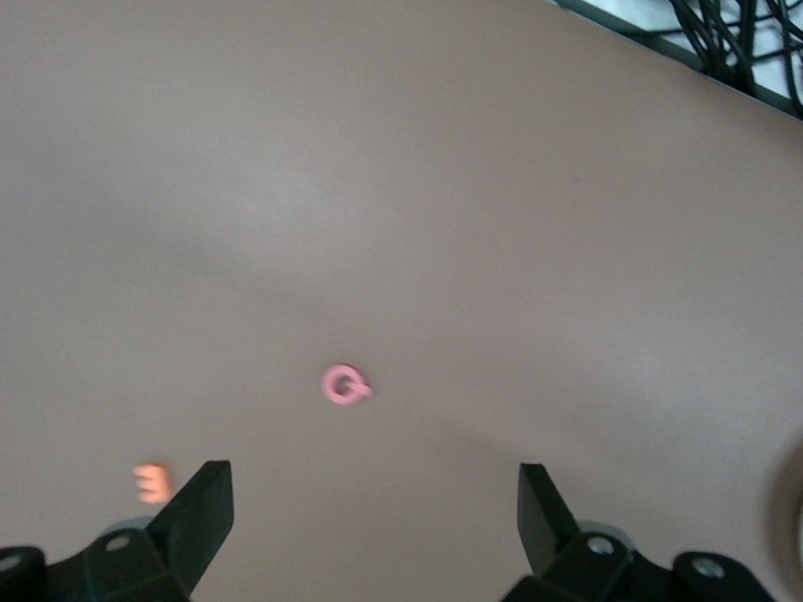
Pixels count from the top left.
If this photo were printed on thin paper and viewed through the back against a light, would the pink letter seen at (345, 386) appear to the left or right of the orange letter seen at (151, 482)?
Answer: left
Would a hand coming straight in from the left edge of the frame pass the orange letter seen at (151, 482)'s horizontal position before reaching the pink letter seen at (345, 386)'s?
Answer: yes
